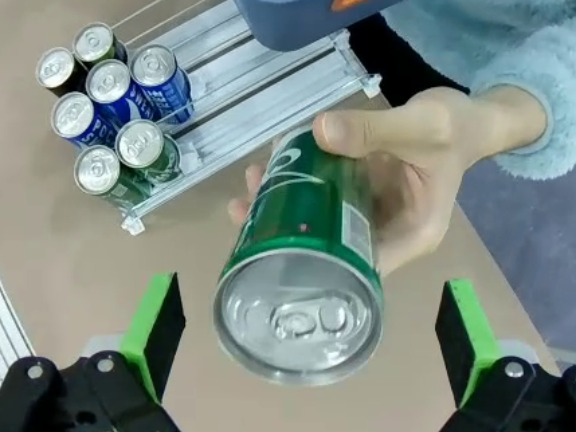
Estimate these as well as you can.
Would the blue can @ [156, 70] go between two walls 3.1 in apart?
Options: No | Yes
-> Yes
